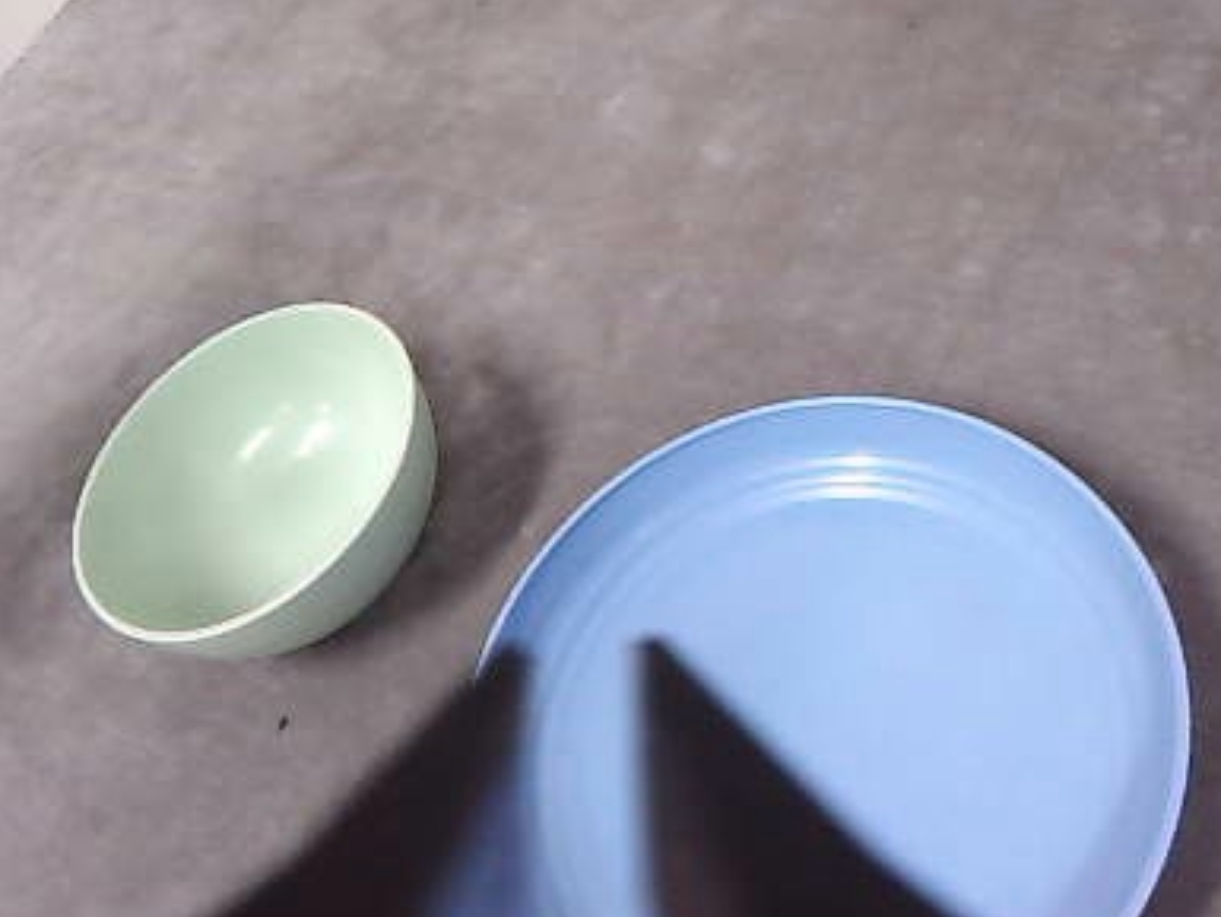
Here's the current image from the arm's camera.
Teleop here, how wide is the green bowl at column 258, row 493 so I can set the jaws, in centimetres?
roughly 13.3 centimetres
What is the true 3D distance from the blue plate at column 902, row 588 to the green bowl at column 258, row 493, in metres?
Around 0.259 metres.
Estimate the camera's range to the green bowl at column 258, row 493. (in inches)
It's roughly 21.8 inches from the lens.
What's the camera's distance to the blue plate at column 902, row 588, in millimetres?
Around 415 millimetres.
